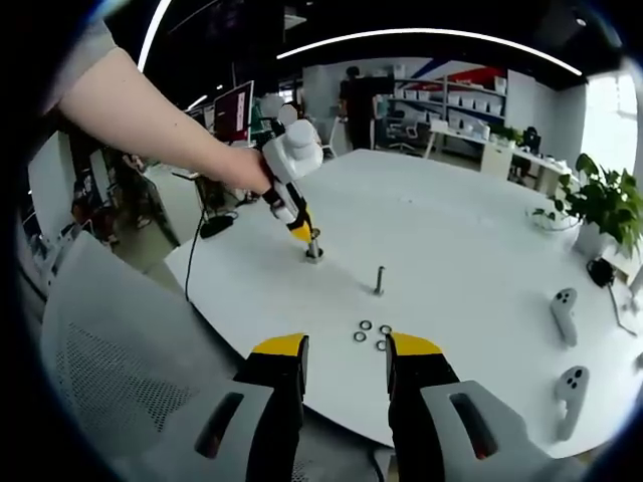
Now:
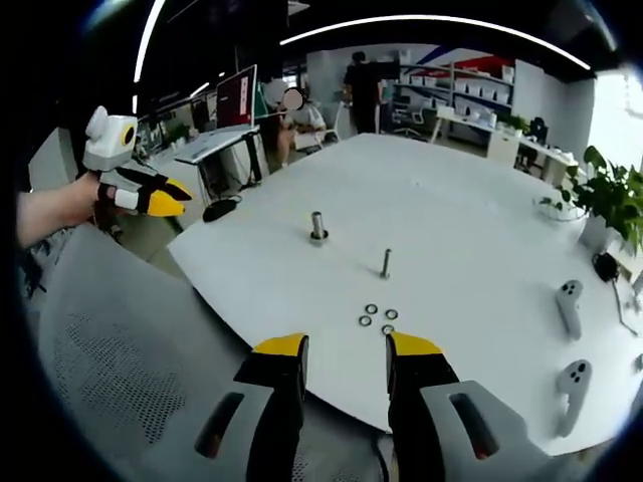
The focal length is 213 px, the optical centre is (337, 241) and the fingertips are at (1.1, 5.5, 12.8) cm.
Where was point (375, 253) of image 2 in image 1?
[369, 270]
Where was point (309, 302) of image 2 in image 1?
[305, 319]
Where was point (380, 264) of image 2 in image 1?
[374, 281]
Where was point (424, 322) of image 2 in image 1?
[421, 331]
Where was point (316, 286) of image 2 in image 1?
[312, 303]
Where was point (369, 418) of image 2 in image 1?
[365, 430]
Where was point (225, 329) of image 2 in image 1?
[222, 344]
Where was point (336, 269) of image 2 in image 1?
[330, 286]
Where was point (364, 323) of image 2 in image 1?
[359, 339]
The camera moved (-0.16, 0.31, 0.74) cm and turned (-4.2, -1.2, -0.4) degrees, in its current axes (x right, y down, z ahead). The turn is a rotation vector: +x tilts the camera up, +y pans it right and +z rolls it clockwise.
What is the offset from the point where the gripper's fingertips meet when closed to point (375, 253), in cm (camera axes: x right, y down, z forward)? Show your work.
Match in image 1: (369, 270)
Lens distortion: small
Without the rotation = (369, 270) rotated by (4.2, 1.2, 0.4) degrees = (373, 255)
Shift in x = 373 − 375 = -2 px, too small to triangulate
Depth by eye ≈ 37.5 cm
Right of the camera = (x − centre x) × depth / focal length = (375 − 337) × 37.5 / 213 = 6.7 cm
Down from the camera = (y − centre y) × depth / focal length = (253 − 241) × 37.5 / 213 = 2.1 cm
From the fingertips = (right, down, depth) − fingertips = (6.7, 2.1, 37.5) − (1.1, 5.5, 12.8) = (5.6, -3.4, 24.7) cm
Between the fingers? no
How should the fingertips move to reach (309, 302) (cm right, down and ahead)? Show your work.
Match in image 1: (305, 319)
Lens distortion: small
Without the rotation = (305, 319) rotated by (4.2, 1.2, 0.4) degrees = (310, 301)
Shift in x = 310 − 309 = 1 px, too small to triangulate
Depth by eye ≈ 30.5 cm
Right of the camera ≈ -4.0 cm
Down from the camera ≈ 9.0 cm
From the fingertips = (right, down, depth) − fingertips = (-4.0, 9.0, 30.5) − (1.1, 5.5, 12.8) = (-5.1, 3.5, 17.7) cm
Between the fingers? no
